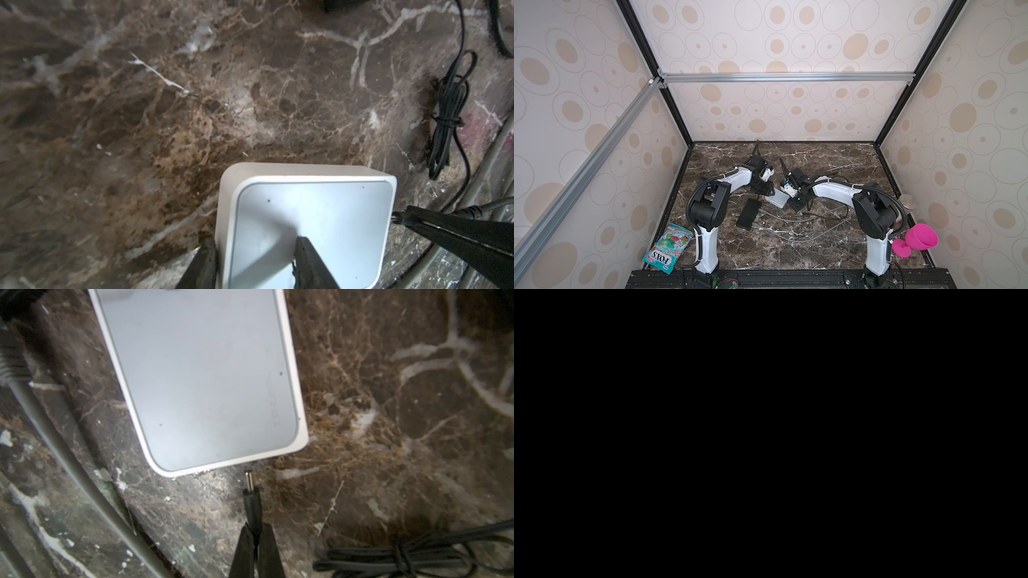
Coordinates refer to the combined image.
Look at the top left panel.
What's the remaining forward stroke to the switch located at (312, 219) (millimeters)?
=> 8 millimeters ahead.
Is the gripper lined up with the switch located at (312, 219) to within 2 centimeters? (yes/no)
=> No.
